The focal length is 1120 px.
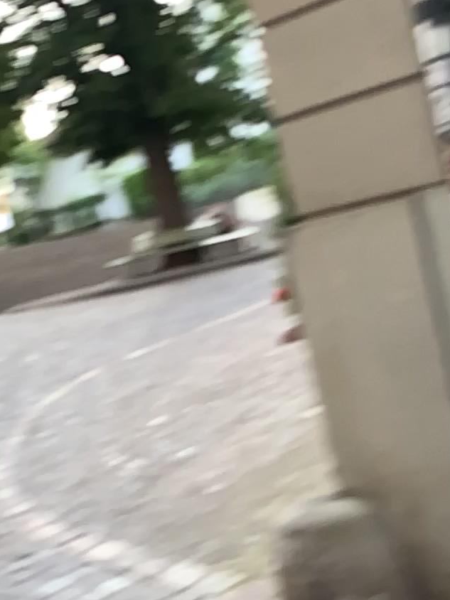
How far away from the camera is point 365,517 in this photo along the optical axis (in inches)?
145

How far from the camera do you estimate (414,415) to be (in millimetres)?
3546

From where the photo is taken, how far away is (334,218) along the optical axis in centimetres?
363

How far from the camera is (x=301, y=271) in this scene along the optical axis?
147 inches

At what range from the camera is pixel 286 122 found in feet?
12.1
